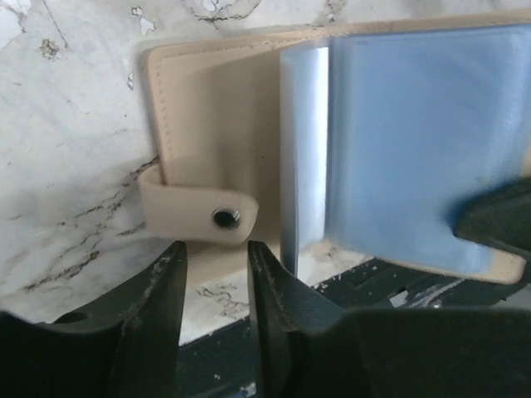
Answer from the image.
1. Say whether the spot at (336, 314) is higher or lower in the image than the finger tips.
The spot at (336, 314) is lower in the image.
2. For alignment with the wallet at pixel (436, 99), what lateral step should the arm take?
Looks like 75 mm right.
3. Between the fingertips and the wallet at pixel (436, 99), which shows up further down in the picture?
In the picture, the fingertips appear further down.
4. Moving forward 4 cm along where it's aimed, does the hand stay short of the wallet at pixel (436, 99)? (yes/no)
no
